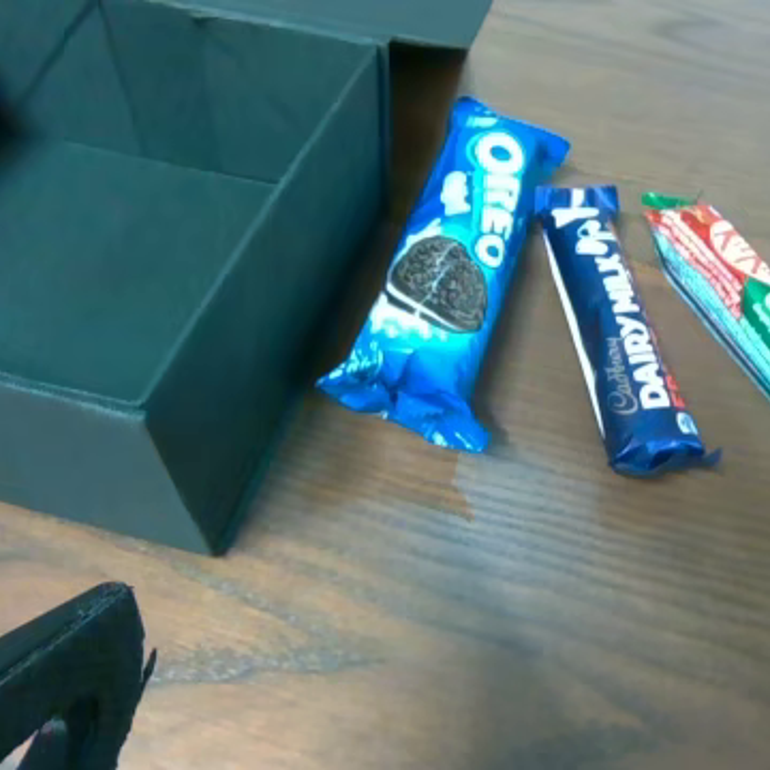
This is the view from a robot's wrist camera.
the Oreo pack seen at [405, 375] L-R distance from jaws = left by 2.1 centimeters
